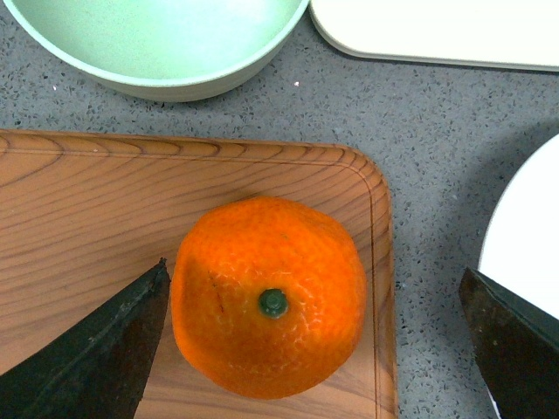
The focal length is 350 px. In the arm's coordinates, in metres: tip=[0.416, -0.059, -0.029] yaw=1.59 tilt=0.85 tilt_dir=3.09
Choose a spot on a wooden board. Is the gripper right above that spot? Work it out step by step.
Wooden board: at (86, 200)
Spot straight below the gripper: (311, 279)
Gap right in the picture ≈ -0.098 m
Gap up in the picture ≈ 0.044 m
Picture right, in the arm's axes = (cos(yaw), sin(yaw)) = (cos(1.59), sin(1.59)) = (-0.019, 1.000)
Picture up, in the arm's axes = (-sin(yaw), cos(yaw)) = (-1.000, -0.019)
Move = gap right × picture right + gap up × picture up = -0.098 × (-0.019, 1.000) + 0.044 × (-1.000, -0.019) = (-0.042, -0.099) m
New position = tip + move = (0.416, -0.059) + (-0.042, -0.099) = (0.374, -0.158) m
Distance to move = √((-0.042)² + (-0.099)²) = 0.108 m
Lined up (within 0.02 m)? 0.108 ≥ 0.02, so no
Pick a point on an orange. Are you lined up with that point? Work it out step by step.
Orange: at (270, 297)
Spot straight below the gripper: (311, 279)
Gap right in the picture ≈ -0.012 m
Gap up in the picture ≈ -0.006 m
Picture right, in the arm's axes = (cos(yaw), sin(yaw)) = (cos(1.59), sin(1.59)) = (-0.019, 1.000)
Picture up, in the arm's axes = (-sin(yaw), cos(yaw)) = (-1.000, -0.019)
Move = gap right × picture right + gap up × picture up = -0.012 × (-0.019, 1.000) + (-0.006) × (-1.000, -0.019) = (0.006, -0.012) m
New position = tip + move = (0.416, -0.059) + (0.006, -0.012) = (0.422, -0.071) m
Distance to move = √(0.006² + (-0.012)²) = 0.013 m
Lined up (within 0.02 m)? 0.013 < 0.02, so yes
